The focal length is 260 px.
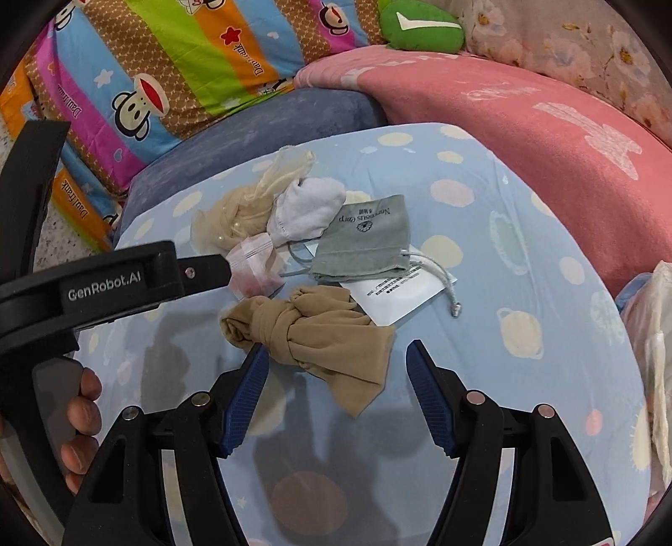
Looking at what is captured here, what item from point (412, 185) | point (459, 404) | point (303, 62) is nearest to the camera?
point (459, 404)

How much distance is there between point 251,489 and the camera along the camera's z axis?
12.3cm

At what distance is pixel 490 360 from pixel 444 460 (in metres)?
0.07

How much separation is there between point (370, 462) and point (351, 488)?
2.1cm

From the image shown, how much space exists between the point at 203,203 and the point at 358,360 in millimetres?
334

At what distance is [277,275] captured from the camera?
8.42 inches

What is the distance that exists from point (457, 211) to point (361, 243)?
4.01 inches

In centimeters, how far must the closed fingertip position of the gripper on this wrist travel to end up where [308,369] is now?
3.7

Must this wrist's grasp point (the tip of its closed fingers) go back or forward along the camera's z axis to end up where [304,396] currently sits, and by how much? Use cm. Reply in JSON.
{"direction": "forward", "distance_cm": 2.7}

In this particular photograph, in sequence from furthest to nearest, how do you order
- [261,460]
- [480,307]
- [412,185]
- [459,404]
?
1. [412,185]
2. [480,307]
3. [261,460]
4. [459,404]

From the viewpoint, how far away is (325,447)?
135 millimetres

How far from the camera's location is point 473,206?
0.721 feet

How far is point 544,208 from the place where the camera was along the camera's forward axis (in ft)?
0.66

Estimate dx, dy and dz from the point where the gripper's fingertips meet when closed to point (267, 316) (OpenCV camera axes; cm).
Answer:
(-4.3, -1.6, 2.3)

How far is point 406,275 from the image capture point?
17.3cm

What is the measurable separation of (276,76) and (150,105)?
0.45 metres

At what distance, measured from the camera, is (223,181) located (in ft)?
1.20

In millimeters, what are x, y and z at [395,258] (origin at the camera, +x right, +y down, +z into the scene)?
(39, -17, 175)

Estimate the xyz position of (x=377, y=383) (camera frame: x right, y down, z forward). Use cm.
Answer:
(2.3, 5.9, 14.2)

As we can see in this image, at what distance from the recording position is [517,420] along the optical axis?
0.06m

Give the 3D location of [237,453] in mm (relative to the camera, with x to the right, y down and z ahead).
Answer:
(-68, 116, 140)

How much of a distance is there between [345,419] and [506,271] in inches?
6.31

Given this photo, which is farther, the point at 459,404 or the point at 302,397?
the point at 302,397

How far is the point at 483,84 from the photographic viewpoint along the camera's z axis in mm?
345

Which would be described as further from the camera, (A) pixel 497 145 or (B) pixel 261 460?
(A) pixel 497 145

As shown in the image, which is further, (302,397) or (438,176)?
(438,176)

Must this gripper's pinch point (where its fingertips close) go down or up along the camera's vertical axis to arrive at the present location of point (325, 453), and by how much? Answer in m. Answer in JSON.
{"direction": "down", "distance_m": 0.067}
